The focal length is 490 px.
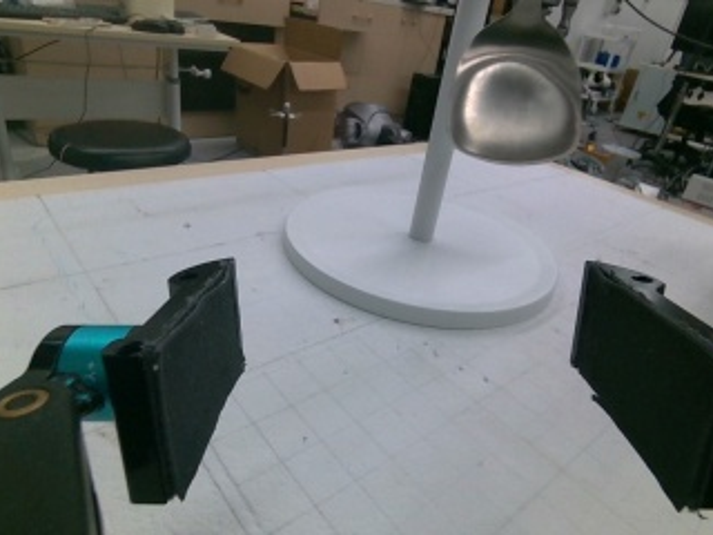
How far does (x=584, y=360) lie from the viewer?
0.104 m

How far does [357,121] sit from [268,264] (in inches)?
98.06

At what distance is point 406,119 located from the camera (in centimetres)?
349.5

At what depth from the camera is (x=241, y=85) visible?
8.245 ft

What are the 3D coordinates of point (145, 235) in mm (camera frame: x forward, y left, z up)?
(348, 151, 23)

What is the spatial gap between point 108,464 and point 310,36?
274.4 cm

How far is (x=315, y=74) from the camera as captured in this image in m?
2.208

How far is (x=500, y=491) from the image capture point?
198 mm

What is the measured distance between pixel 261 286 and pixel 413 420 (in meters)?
0.133

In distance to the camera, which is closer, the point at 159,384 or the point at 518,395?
the point at 159,384

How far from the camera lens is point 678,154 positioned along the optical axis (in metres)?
3.468

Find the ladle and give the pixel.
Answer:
[513,96]

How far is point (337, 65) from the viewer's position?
229.8cm

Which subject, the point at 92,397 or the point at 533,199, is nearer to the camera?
the point at 92,397

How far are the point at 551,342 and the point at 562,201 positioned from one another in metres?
0.295

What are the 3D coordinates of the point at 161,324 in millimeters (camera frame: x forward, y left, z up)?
(73, 29, -9)

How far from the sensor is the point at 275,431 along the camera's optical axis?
210 mm

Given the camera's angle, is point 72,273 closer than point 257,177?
Yes
